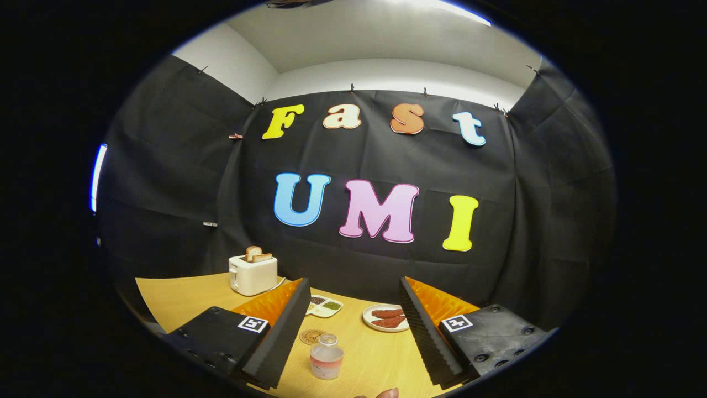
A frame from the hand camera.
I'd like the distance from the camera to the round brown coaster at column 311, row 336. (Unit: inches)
13.7 in, roughly.

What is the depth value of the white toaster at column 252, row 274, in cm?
Around 53.9 cm.

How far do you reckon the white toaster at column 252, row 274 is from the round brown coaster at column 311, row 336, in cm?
They're about 34.6 cm apart.

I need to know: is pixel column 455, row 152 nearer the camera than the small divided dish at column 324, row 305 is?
No

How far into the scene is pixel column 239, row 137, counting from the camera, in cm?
Somewhere near 105.9 cm.

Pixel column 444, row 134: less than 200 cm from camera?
Yes

